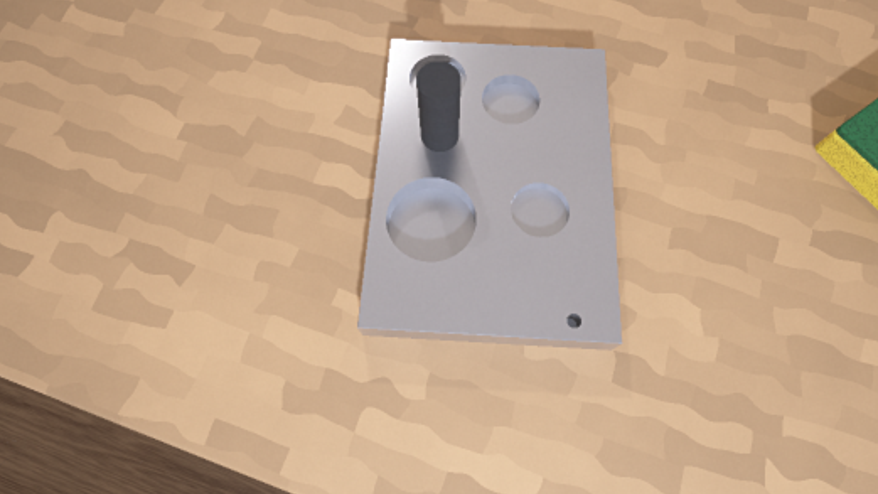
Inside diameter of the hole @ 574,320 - 7 mm
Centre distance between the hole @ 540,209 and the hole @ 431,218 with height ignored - 60 mm
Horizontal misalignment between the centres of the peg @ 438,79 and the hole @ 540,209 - 72 mm
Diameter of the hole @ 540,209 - 32 mm
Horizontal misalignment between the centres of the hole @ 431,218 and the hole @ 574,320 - 92 mm
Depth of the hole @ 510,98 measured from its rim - 9 mm
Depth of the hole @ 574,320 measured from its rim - 12 mm
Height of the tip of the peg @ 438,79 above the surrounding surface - 55 mm
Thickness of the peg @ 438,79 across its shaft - 22 mm
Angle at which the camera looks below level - 72°
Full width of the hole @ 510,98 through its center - 35 mm
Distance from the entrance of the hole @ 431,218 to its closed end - 15 mm
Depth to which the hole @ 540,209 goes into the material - 7 mm
